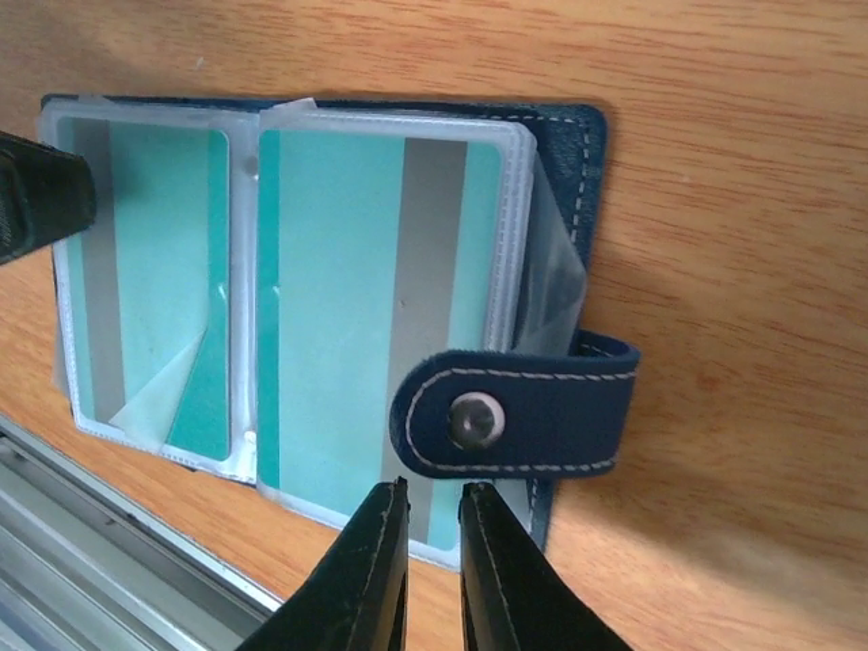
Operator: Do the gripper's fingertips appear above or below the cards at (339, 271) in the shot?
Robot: below
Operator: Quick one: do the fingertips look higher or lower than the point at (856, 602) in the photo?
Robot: higher
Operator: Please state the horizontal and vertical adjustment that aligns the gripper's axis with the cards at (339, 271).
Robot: 20 millimeters left; 32 millimeters up
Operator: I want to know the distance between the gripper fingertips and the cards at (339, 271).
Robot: 52 millimeters
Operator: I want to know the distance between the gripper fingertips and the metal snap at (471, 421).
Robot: 24 millimeters
